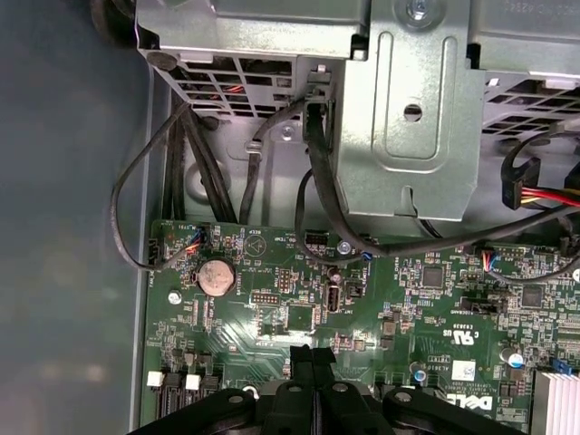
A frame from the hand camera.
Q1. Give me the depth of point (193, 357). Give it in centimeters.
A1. ~20.4 cm

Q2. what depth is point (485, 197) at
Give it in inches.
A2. ~8.5 in

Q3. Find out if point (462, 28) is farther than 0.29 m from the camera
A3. nope

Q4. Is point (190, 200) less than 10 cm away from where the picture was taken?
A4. nope

